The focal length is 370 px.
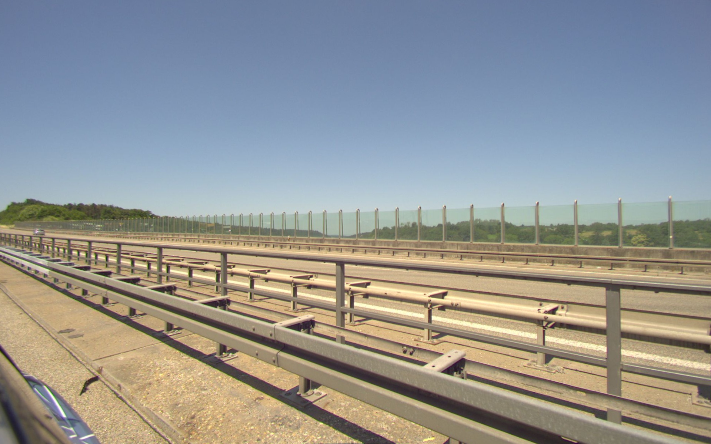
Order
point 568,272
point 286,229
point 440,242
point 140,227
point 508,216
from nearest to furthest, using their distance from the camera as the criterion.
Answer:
point 568,272 → point 508,216 → point 440,242 → point 286,229 → point 140,227

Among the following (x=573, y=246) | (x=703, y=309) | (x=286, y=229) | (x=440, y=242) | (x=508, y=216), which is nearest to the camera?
(x=703, y=309)

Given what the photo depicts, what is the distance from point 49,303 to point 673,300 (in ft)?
46.3

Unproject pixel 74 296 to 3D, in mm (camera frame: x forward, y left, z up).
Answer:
(7553, 5637, -1512)

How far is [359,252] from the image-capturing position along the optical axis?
1206 inches

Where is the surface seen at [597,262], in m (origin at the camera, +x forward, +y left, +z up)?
(18.59, -12.47, -2.03)

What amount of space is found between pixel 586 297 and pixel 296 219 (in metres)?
29.0

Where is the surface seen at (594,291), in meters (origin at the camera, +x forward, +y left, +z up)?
(10.91, -7.20, -2.03)

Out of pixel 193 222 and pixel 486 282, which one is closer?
pixel 486 282

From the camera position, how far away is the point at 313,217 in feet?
115

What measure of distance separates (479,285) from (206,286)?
8470 millimetres

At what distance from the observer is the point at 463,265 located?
72.9ft

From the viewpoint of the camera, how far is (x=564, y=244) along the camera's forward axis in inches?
819

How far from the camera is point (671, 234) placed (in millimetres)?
17688

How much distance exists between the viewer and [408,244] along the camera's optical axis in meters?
27.5

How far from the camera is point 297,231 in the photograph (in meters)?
35.9

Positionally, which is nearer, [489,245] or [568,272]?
[568,272]

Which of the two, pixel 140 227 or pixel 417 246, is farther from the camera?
pixel 140 227

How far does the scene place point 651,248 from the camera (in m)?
18.2

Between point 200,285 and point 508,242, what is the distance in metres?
19.0

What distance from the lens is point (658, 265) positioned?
17.0 metres

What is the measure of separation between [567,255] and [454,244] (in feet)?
22.0

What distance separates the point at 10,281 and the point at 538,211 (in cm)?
2356
